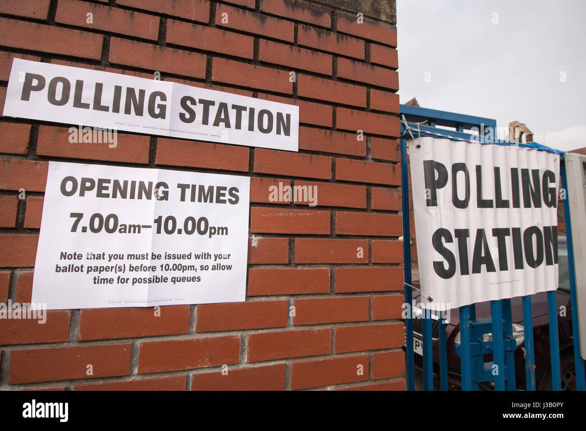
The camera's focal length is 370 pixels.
What depth does the camera see the white paper sign at (146, 107) at? Answer: 70.6 cm
In three-dimensional space, how far apart are pixel (328, 149) and pixel (295, 199)? Answer: 13.5 cm
How far from the camera would you say the brick at (68, 362) is? Answer: 63.9 cm
Need depth of pixel (328, 149) from the camera. Answer: 80.3 cm
Give me the depth of pixel (485, 179). Answer: 96.6 cm
Are the camera and pixel (244, 29) separated by more than 180 cm? Write 1 for yes and 0 for no. Answer: 0
What's the distance from my viewpoint to pixel (295, 199)? Answer: 76.5 cm
